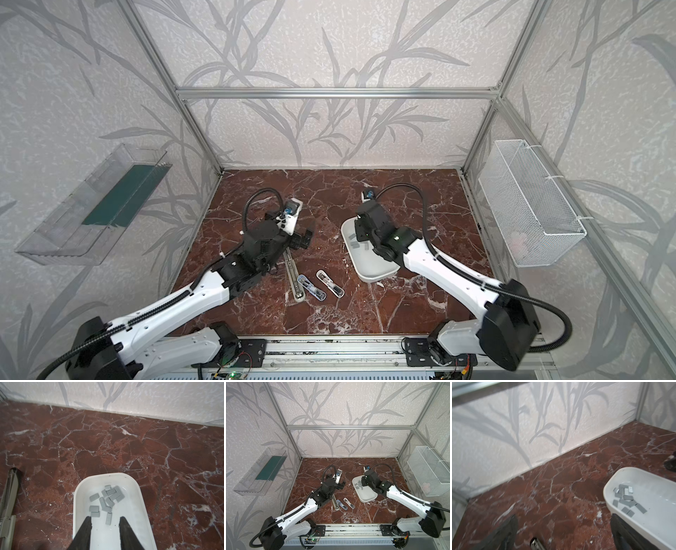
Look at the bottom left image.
The staples at (110, 502), left or right of the fingertips, and how much?
22 mm to the right
Teleop check — nudging the hand 50 mm forward, would it still be short of the white tray at (75, 498)?
Yes
tcp to the staples at (110, 502) along the approach axis, how far
141 mm
